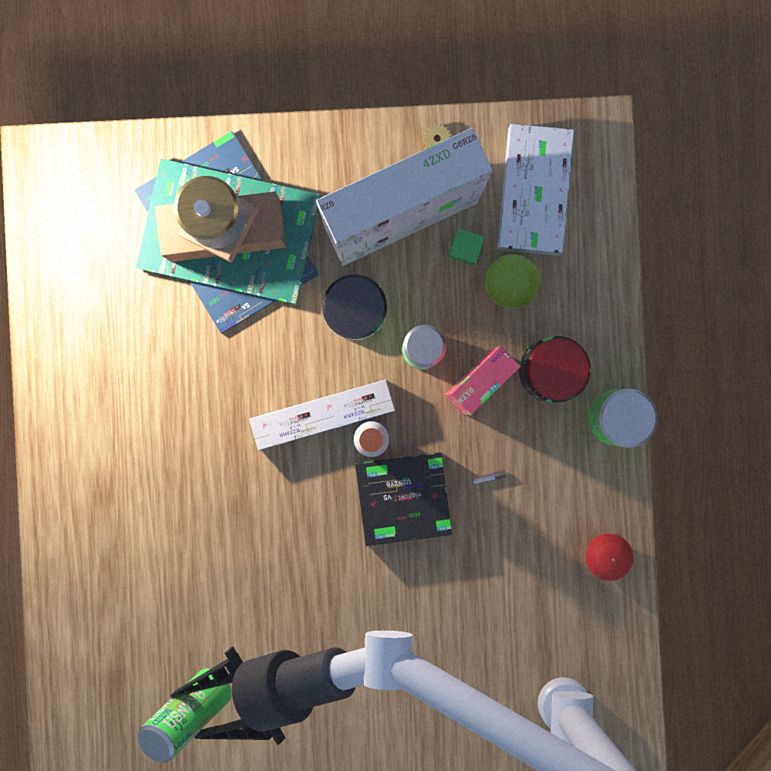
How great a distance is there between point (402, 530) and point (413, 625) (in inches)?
5.27

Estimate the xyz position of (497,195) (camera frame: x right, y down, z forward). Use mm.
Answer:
(149, -253, 2006)

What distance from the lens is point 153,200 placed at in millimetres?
1980

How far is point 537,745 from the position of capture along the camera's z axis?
152.6 centimetres

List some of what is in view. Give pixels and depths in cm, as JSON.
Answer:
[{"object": "gear", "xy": [433, 133], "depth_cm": 199.2}, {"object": "box", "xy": [403, 499], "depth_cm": 196.7}]

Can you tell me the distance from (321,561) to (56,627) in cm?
36.2

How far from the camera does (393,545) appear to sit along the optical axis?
2001 millimetres

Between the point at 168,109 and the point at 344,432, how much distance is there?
1170 mm

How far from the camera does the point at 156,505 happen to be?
78.75 inches

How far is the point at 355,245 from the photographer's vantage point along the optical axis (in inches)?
71.97

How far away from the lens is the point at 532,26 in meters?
2.940

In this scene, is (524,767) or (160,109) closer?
(524,767)

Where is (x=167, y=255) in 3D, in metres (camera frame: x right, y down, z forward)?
(-0.275, -0.164, 1.902)

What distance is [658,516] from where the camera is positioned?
293.0cm

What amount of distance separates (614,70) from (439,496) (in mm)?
1289

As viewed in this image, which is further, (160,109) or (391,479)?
(160,109)

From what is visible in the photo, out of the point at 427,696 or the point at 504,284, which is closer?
the point at 427,696

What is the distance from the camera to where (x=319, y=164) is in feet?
6.581
